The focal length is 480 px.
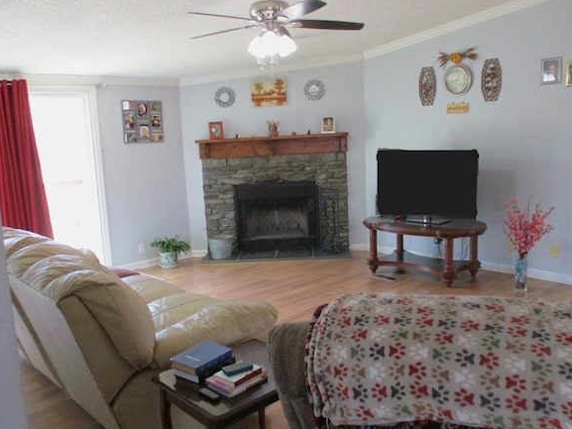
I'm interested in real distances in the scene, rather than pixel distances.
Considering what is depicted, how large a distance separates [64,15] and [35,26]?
1.15 ft

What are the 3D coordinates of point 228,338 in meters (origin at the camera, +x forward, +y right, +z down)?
(2.21, -0.27, 0.57)

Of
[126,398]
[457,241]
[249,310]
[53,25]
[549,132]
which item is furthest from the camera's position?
[457,241]

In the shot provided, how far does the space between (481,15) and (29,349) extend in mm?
4455

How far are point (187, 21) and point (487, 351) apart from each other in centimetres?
342

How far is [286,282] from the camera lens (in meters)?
4.78

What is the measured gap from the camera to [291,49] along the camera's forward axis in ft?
10.3

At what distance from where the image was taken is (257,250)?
20.1 feet

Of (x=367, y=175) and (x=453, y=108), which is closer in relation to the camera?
(x=453, y=108)

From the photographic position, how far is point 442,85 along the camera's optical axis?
495 centimetres

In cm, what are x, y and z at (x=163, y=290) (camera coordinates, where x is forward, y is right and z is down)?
(319, -82, 51)

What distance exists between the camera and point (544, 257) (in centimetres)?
433

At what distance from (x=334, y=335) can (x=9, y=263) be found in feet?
5.39

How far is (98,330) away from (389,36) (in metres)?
4.17

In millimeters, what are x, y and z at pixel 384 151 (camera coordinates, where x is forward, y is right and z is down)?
(4742, 971, -627)

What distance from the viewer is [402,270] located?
4.92m

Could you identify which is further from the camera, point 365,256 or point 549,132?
point 365,256

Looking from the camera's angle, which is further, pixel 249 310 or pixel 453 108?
pixel 453 108

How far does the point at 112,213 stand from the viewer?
5628 millimetres

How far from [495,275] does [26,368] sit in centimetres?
399

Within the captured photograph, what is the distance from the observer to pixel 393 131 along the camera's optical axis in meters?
5.53

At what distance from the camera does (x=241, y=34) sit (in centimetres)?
418

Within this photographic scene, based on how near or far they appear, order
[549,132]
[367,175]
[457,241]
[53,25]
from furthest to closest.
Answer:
[367,175] > [457,241] > [549,132] > [53,25]
